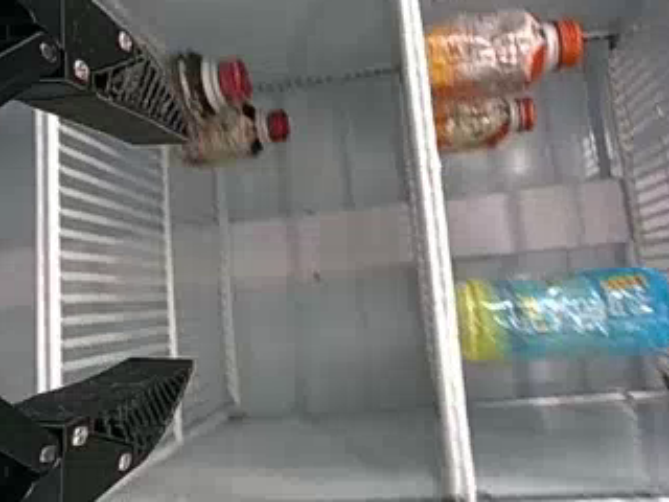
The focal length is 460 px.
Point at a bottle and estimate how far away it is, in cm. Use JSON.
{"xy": [613, 310], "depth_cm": 31.9}
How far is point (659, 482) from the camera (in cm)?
32.1
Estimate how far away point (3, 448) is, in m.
0.093
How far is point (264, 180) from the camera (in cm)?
68.6
